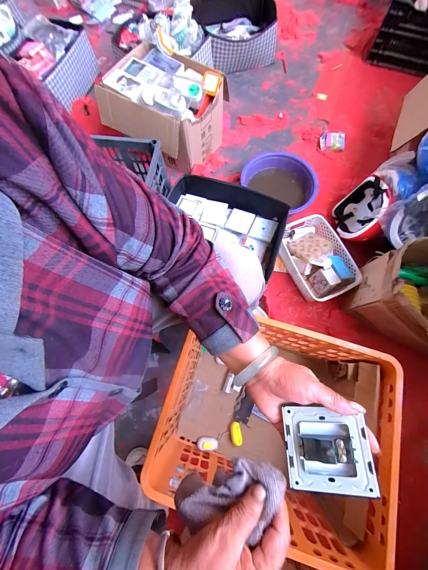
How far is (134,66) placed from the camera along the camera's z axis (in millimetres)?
867

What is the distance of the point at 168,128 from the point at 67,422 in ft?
3.012

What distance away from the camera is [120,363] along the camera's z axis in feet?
0.920

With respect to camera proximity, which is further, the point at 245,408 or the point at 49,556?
the point at 245,408

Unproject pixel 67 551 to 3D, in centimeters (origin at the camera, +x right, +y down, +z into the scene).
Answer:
(-14.3, 26.2, 22.3)

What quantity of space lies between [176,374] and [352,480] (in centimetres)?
34.9

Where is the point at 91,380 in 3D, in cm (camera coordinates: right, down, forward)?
(-13.2, 10.3, 24.5)

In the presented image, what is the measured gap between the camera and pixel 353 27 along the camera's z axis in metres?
1.369

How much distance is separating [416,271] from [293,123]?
88.1 centimetres

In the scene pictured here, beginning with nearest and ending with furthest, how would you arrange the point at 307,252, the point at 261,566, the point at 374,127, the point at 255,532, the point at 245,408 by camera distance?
the point at 261,566, the point at 255,532, the point at 245,408, the point at 307,252, the point at 374,127

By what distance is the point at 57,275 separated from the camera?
7.40 inches

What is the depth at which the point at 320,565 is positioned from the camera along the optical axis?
1.295 ft

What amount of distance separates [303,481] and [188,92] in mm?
1086

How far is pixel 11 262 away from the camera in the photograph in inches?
5.78

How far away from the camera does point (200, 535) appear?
0.710 ft

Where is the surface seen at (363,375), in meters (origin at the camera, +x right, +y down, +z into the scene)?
(0.356, 0.215, 0.543)

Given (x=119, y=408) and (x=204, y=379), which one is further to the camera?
(x=204, y=379)

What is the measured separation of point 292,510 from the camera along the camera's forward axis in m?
0.520

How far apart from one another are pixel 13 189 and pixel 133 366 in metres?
0.241

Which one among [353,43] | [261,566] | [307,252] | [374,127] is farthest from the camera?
[353,43]

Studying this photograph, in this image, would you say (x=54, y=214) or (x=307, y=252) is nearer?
(x=54, y=214)

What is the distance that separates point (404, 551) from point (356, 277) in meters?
0.791

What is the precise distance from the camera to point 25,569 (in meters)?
0.215
